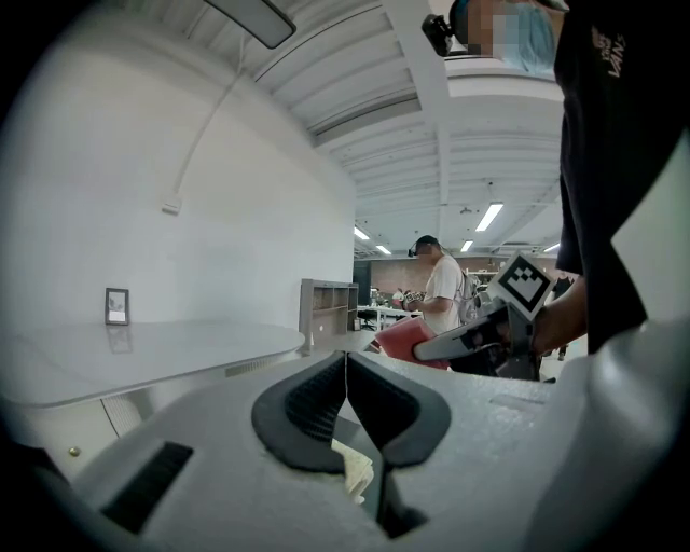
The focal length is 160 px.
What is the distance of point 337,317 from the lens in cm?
187.0

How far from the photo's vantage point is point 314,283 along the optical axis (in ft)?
4.505

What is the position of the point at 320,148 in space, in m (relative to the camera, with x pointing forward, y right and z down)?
(1.512, -0.261, -1.354)

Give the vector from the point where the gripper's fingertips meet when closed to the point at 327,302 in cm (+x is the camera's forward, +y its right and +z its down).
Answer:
(152.2, -18.7, 25.0)

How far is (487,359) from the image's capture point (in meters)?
0.148

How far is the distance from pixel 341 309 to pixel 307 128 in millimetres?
2085

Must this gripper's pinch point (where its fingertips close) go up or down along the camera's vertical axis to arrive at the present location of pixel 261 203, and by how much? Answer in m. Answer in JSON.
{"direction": "up", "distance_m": 0.551}

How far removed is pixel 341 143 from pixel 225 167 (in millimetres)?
1188

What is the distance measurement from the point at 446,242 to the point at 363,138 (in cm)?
449.0

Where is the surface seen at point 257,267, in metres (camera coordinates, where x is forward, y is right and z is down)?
(1.034, -0.597, -0.032)

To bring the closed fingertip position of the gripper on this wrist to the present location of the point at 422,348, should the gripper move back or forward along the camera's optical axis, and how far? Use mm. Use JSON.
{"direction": "forward", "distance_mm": 85}

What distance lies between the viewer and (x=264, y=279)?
3.562 feet

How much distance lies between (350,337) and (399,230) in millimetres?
3528

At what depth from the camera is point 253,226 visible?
1004 mm

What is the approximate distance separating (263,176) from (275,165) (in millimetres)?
173

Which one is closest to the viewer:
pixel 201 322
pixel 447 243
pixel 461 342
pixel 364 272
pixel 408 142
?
pixel 461 342

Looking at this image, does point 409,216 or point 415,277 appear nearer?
point 409,216

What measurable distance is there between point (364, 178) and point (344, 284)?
5.540 feet

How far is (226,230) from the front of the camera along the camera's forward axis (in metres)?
0.842

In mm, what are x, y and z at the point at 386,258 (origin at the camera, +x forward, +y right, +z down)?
(5594, 1460, -507)

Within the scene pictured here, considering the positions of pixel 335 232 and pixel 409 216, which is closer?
pixel 335 232

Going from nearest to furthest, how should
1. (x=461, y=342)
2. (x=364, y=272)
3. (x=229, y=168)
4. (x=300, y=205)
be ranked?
(x=461, y=342) < (x=229, y=168) < (x=300, y=205) < (x=364, y=272)

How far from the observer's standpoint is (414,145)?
155.2cm

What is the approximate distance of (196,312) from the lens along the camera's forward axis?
684 mm

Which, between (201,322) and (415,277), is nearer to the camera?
(201,322)

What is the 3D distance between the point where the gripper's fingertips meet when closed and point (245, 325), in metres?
0.928

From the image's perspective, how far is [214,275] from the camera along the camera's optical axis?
781 mm
